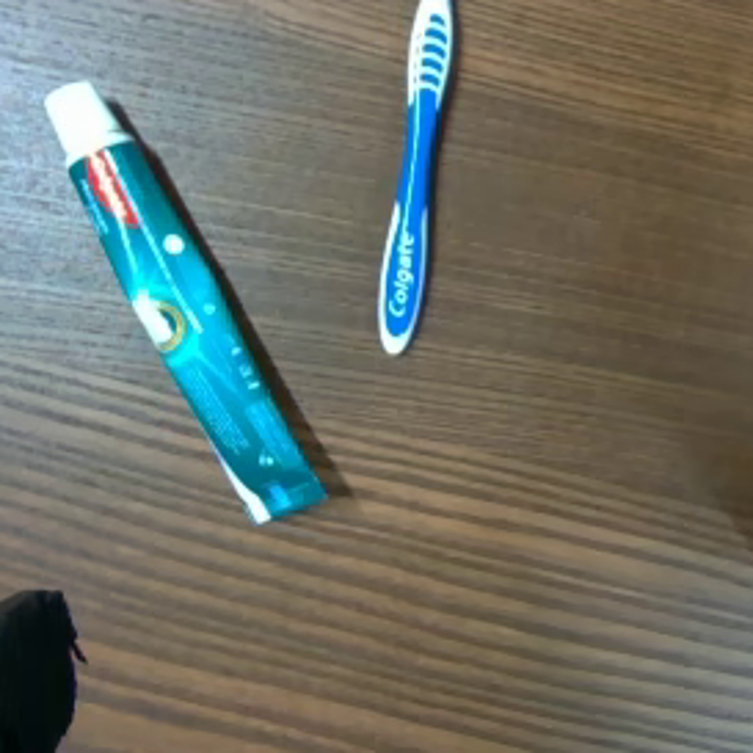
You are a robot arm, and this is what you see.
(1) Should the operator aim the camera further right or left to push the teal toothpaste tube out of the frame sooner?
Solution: right
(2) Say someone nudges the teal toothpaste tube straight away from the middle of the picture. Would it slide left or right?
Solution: left
